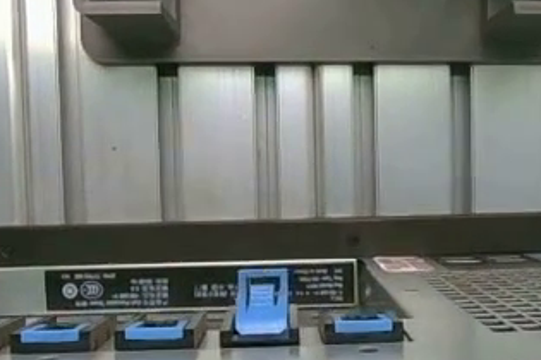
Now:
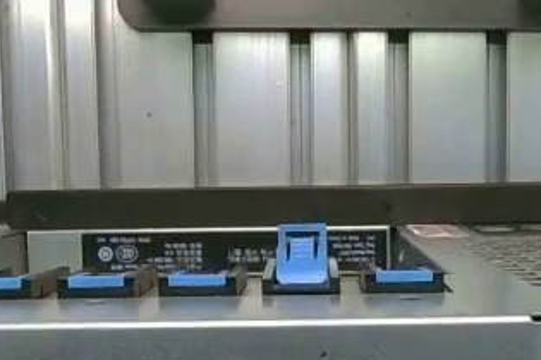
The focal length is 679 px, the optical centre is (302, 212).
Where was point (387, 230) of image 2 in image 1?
[354, 263]
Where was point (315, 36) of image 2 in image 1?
[280, 70]
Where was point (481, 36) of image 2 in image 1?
[445, 69]
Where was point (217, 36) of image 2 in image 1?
[182, 70]
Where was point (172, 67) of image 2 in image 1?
[137, 101]
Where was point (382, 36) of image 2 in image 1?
[347, 69]
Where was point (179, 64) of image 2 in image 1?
[144, 97]
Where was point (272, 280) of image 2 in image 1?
[231, 331]
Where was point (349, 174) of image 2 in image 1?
[317, 203]
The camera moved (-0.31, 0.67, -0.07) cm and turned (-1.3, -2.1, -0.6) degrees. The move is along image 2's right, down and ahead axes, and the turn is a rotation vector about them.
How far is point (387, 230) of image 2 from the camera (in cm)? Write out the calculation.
Same point in image 1: (354, 263)
Lens distortion: small
Corrected for the turn = (354, 263) rotated by (1.3, 2.1, 0.6) degrees = (379, 248)
Shift in y = 248 − 230 = 18 px
Pixels from centre = 248 − 212 = 36 px
Depth = (focal length × move down − pixels from centre × move ahead) ÷ shift = (679 × 0.67 − 36 × (-0.07)) ÷ 18 = (454.93 − (-2.52)) ÷ 18 = 457.45 ÷ 18 = 25.4 cm
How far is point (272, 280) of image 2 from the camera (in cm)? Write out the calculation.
Same point in image 1: (231, 331)
Lens distortion: small
Corrected for the turn = (231, 331) rotated by (1.3, 2.1, 0.6) degrees = (255, 314)
Shift in y = 314 − 280 = 34 px
Pixels from centre = 314 − 212 = 102 px
Depth = (focal length × move down − pixels from centre × move ahead) ÷ shift = (679 × 0.67 − 102 × (-0.07)) ÷ 34 = (454.93 − (-7.14)) ÷ 34 = 462.07 ÷ 34 = 13.6 cm
